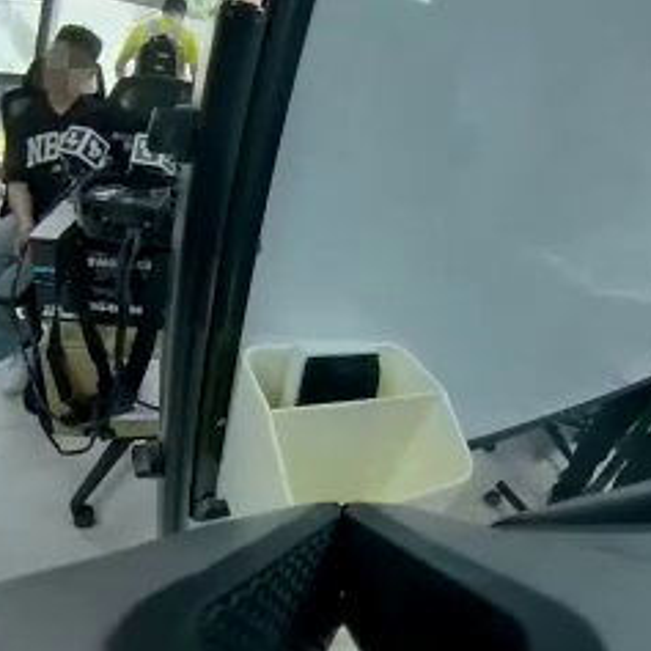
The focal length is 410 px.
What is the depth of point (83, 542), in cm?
92.1
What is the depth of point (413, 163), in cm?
23.1
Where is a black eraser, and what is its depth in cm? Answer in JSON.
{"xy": [336, 380], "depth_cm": 24.7}
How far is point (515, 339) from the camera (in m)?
0.372
